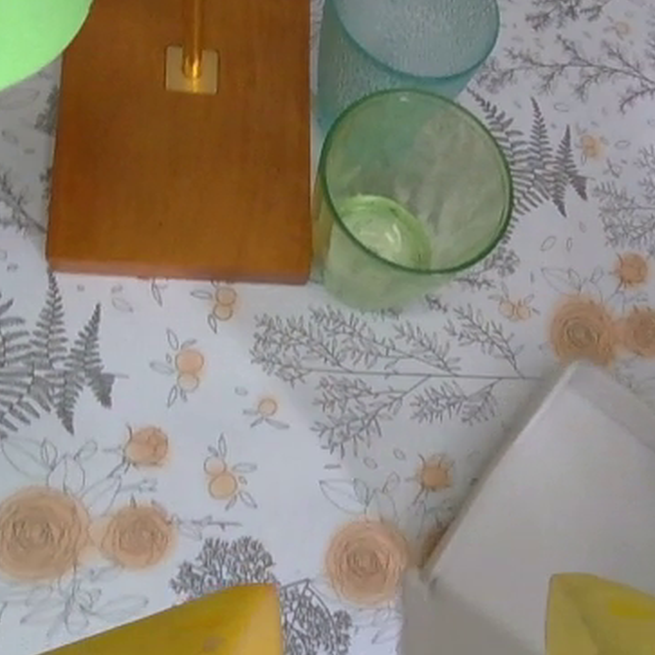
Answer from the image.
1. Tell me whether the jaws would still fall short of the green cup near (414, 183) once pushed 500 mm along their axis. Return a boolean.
false
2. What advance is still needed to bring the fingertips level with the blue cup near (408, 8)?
30.6 cm more.
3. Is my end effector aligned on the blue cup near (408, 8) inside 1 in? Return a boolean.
false
